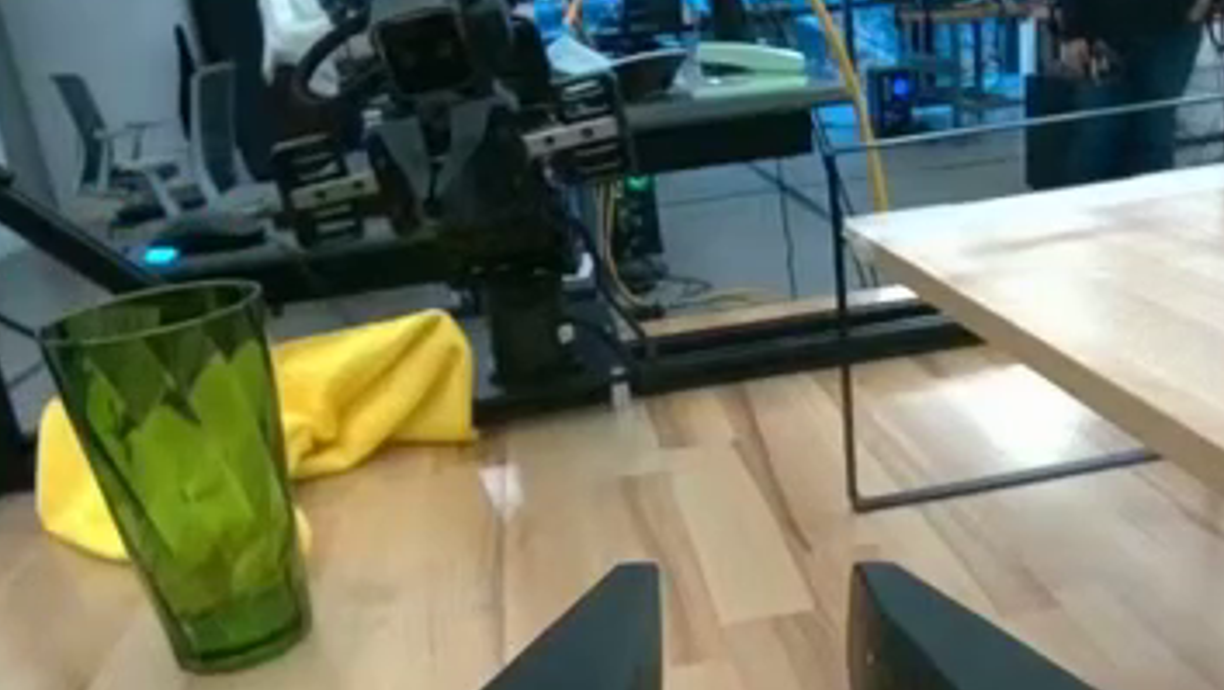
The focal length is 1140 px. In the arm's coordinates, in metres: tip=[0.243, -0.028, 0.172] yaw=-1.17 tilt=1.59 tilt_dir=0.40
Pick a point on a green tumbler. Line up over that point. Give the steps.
Green tumbler: at (161, 358)
Spot straight below the gripper: below the image
Error right in the image ~ -0.217 m
Error up in the image ~ 0.330 m
Image right, in the arm's axes = (cos(yaw), sin(yaw)) = (cos(-1.17), sin(-1.17)) = (0.390, -0.921)
Image up, in the arm's axes = (-sin(yaw), cos(yaw)) = (0.921, 0.390)
Move = error right * image right + error up * image up = -0.217 * (0.390, -0.921) + 0.330 * (0.921, 0.390) = (0.219, 0.329) m
Target = tip + move = (0.243, -0.028) + (0.219, 0.329) = (0.462, 0.301) m
Distance to move = sqrt(0.219**2 + 0.329**2) = 0.395 m
Lined up before moving (within 0.02 m)? 0.395 >= 0.02, so no
